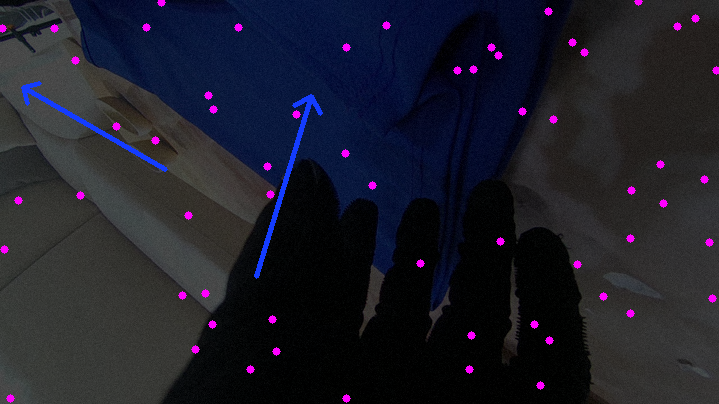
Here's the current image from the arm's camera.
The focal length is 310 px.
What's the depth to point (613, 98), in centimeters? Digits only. 8.4
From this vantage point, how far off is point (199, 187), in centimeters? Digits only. 59.4
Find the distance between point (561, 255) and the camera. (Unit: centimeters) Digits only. 10.6
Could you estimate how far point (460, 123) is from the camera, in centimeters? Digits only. 11.2
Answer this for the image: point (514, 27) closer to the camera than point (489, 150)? yes
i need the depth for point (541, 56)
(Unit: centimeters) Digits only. 8.7
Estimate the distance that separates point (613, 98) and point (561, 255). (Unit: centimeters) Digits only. 5.2
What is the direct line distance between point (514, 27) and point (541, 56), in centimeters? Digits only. 1.2
